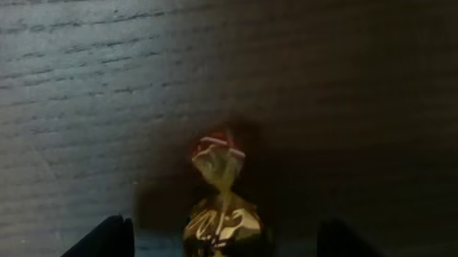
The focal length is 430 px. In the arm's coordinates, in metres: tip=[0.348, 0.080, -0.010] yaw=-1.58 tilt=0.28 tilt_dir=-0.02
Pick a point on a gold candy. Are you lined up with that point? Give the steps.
Gold candy: pixel (227, 240)
Where the gripper would land: (232, 220)
Error right in the picture: about -0.001 m
Error up in the picture: about 0.001 m
Picture right, in the arm's axes = (cos(yaw), sin(yaw)) = (cos(-1.58), sin(-1.58)) = (-0.009, -1.000)
Picture up, in the arm's axes = (-sin(yaw), cos(yaw)) = (1.000, -0.009)
Move = error right * picture right + error up * picture up = -0.001 * (-0.009, -1.000) + 0.001 * (1.000, -0.009) = (0.001, 0.001) m
Target = tip + move = (0.348, 0.080) + (0.001, 0.001) = (0.349, 0.081) m
Distance to move = sqrt(0.001^2 + 0.001^2) = 0.001 m
Lined up (within 0.02 m)? 0.001 < 0.02, so yes
